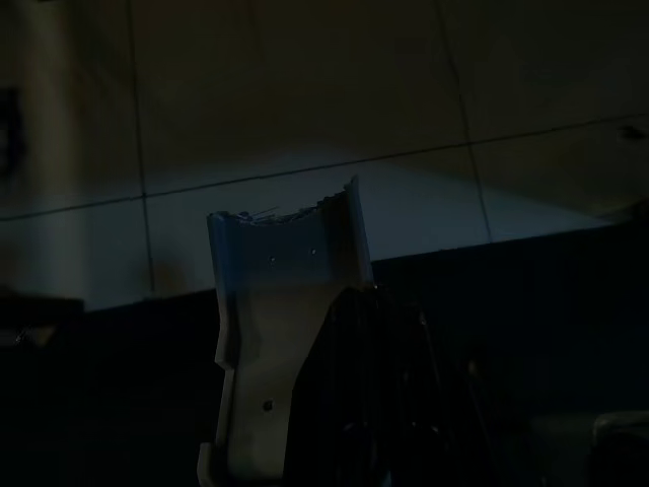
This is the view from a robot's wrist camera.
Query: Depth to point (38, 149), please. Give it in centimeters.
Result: 76.0 centimeters
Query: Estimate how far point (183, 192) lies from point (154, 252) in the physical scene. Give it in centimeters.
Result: 11.6 centimeters
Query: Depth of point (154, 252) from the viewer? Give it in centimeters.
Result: 69.3 centimeters
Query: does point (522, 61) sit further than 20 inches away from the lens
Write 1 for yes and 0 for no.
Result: 1
